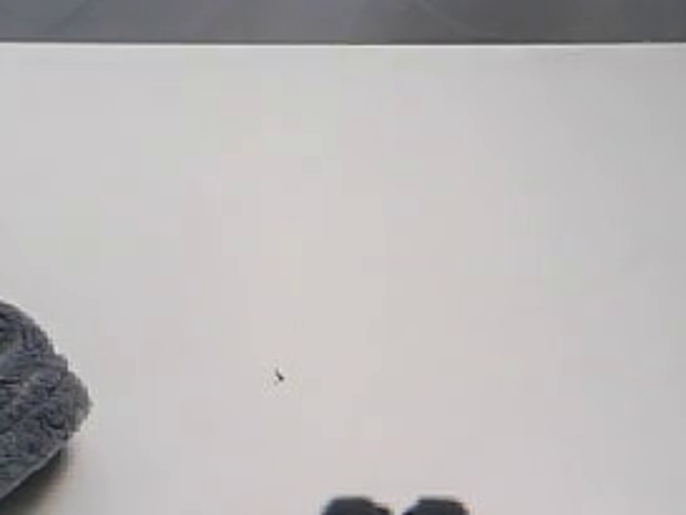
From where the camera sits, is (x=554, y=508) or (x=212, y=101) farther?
(x=212, y=101)

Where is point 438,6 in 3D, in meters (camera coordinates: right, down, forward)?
(0.088, -0.231, 1.147)

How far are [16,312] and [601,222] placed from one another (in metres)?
0.26

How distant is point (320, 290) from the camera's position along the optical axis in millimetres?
490

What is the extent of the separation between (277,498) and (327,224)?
0.17 meters

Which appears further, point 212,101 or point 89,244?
point 212,101

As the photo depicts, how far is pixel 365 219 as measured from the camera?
53.8cm

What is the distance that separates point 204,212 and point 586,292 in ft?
0.55

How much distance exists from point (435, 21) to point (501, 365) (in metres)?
0.74

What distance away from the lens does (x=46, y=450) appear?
0.38 meters

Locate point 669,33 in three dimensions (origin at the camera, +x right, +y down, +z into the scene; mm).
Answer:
(317, -216, 1204)

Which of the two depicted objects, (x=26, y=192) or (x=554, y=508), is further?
(x=26, y=192)

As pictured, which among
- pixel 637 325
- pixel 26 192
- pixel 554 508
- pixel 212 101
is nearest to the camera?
pixel 554 508

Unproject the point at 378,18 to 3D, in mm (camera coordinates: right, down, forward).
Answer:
(33, -218, 1145)

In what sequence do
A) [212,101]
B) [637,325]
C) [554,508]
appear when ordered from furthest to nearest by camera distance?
[212,101]
[637,325]
[554,508]

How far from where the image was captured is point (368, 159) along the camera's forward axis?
584 millimetres

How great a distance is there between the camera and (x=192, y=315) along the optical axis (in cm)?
47.3

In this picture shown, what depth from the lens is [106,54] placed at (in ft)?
2.21

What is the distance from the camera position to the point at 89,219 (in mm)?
528

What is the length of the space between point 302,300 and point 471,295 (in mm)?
67

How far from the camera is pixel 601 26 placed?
3.889ft

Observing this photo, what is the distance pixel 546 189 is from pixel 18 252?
0.23 m

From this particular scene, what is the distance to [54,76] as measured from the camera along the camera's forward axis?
64.6 centimetres
